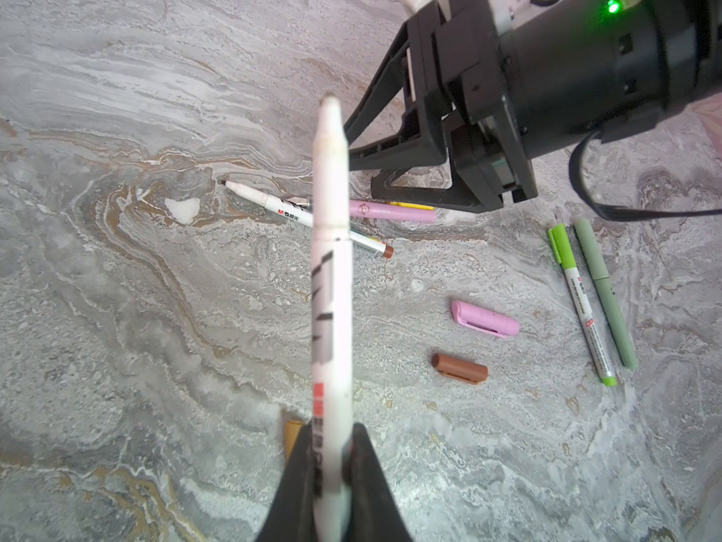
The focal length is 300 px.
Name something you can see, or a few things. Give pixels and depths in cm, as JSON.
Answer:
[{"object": "bright green cap", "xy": [563, 248], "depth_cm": 30.8}, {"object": "brown cap", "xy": [459, 368], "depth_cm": 23.1}, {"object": "sage green pen", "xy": [605, 290], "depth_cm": 31.5}, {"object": "pink cap", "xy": [485, 320], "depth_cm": 25.0}, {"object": "pink pen", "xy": [392, 212], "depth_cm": 24.5}, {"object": "white pen", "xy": [330, 262], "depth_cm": 6.9}]

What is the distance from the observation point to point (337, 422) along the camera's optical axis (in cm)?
7.2

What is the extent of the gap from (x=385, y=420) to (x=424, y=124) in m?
0.173

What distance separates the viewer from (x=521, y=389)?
0.852 feet

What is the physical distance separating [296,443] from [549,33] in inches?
6.77

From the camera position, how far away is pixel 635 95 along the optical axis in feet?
0.414

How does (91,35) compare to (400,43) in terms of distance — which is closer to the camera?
(400,43)

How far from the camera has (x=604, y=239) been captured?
0.349 m

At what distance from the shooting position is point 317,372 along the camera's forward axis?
7.1 cm

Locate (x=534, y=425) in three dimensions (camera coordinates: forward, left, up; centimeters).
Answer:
(25.6, -13.5, -11.4)

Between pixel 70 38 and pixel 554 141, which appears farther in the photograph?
pixel 70 38

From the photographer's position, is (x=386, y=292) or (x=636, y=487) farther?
(x=636, y=487)

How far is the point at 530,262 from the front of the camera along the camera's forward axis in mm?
300

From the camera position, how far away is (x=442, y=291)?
0.254 meters

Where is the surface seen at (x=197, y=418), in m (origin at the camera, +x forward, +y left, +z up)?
(0.170, 0.095, -0.079)

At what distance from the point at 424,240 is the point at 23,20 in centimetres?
31.8

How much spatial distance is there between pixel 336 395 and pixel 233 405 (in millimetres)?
137

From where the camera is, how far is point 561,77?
0.424 feet
